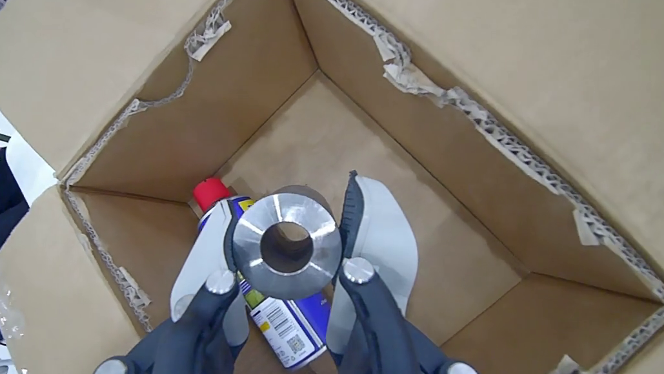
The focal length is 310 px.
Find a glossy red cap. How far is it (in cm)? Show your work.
Position in the image: (208, 192)
Endpoints: (196, 201), (224, 184)
Apparent span = sqrt((224 - 196)^2 + (201 - 184)^2) = 33 px
True span ≈ 3.3 cm
Distance from the camera = focal length * true span / apparent span = 310 * 3.3 / 33 = 31.0 cm
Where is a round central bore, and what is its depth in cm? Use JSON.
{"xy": [288, 251], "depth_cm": 10.8}
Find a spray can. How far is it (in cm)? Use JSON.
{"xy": [294, 327], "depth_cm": 25.2}
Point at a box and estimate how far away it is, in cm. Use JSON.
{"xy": [506, 52], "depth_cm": 13.6}
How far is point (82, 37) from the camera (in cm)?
20.4
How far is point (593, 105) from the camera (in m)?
0.123
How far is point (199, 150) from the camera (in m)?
0.306
